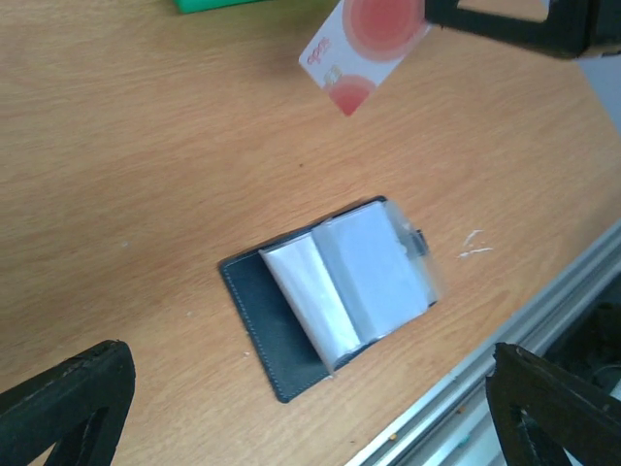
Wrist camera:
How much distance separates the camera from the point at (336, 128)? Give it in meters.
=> Around 0.336 m.
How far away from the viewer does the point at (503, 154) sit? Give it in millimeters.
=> Around 420 mm.
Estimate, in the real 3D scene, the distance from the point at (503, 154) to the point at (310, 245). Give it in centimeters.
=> Around 27.1 cm.
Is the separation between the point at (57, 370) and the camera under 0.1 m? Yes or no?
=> Yes.
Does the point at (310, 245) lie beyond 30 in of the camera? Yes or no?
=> No.
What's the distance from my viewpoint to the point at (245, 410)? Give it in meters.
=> Around 0.244 m.
